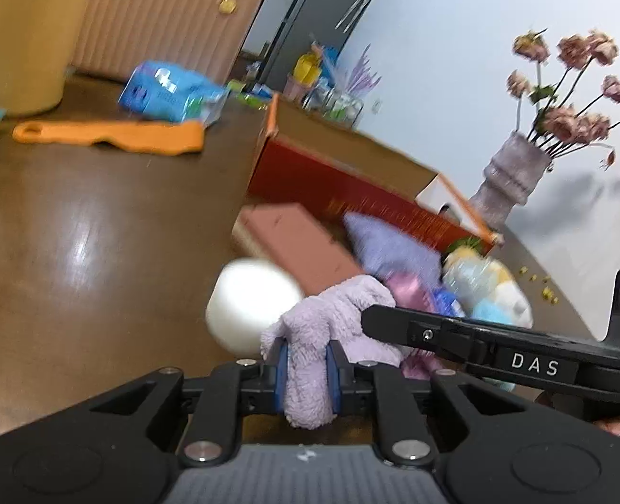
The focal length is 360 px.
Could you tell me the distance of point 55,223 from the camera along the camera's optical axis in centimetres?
21.9

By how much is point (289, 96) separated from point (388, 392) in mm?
2927

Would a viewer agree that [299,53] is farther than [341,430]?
Yes

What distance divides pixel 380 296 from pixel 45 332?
19.2 centimetres

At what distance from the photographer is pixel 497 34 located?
44.59 inches

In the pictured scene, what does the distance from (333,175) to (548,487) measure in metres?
0.35

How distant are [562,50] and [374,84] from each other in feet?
5.71

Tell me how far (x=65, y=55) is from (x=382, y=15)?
101.99 inches

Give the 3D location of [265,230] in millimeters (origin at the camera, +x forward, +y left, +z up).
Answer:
(280, 35, 17)

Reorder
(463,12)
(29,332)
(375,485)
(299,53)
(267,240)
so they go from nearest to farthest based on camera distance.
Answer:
(375,485) < (29,332) < (267,240) < (463,12) < (299,53)

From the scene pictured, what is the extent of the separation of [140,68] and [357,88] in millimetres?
2144

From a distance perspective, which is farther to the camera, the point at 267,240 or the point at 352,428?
the point at 267,240

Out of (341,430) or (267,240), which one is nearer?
(341,430)

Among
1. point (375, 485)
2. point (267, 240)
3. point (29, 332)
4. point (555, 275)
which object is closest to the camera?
point (375, 485)

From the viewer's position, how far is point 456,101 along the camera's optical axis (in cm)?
134.0

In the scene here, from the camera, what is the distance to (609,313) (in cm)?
61.4

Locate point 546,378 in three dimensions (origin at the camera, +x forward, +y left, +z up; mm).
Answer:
(109, -91, -48)

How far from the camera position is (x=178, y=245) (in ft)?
0.88

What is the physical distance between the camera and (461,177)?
4.087 feet

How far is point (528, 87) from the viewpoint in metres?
0.67

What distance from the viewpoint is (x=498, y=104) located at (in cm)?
111.2

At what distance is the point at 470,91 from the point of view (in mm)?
1264

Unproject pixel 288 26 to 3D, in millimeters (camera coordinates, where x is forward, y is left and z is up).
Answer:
(2598, 178, 1923)
